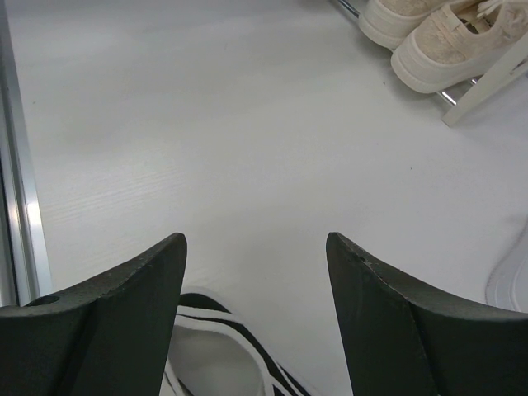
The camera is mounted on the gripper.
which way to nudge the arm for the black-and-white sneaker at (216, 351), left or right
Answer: left
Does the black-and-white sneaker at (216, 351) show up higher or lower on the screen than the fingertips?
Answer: lower
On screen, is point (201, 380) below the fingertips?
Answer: yes
